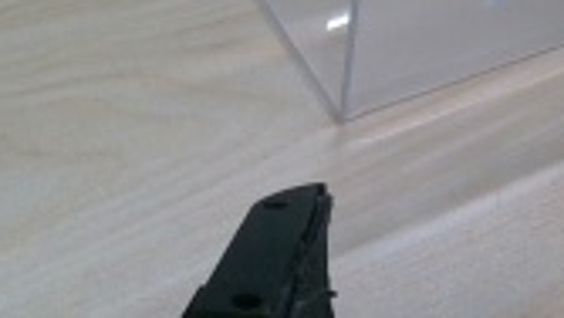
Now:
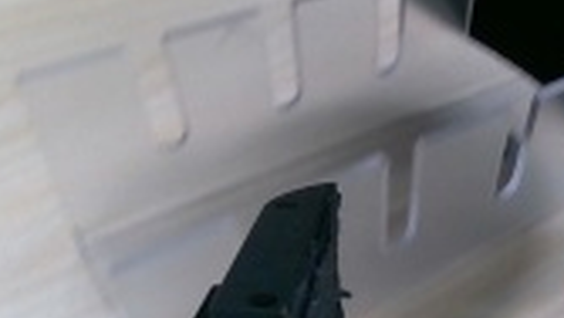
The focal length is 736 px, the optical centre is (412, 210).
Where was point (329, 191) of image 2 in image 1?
on the gripper
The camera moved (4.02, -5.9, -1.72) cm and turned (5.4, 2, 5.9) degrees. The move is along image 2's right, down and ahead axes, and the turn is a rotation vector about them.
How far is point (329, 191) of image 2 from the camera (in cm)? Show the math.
Match in image 1: it moves with the camera, so can't triangulate
Estimated depth ≈ 11.1 cm
